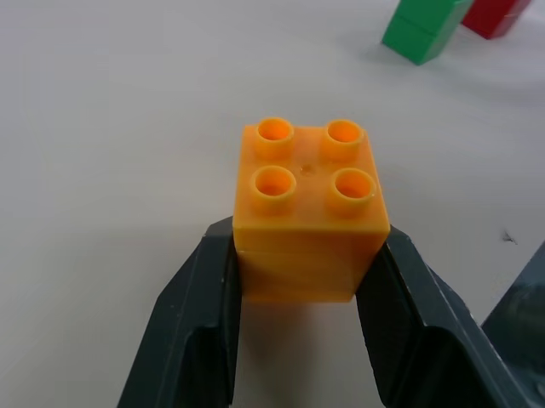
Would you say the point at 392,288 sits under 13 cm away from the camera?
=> yes
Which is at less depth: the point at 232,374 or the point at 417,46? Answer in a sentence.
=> The point at 232,374 sits closer.
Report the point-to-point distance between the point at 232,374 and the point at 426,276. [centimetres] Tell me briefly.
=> Just about 4.4 cm.
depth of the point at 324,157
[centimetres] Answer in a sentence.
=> The point at 324,157 sits about 8.1 cm away.
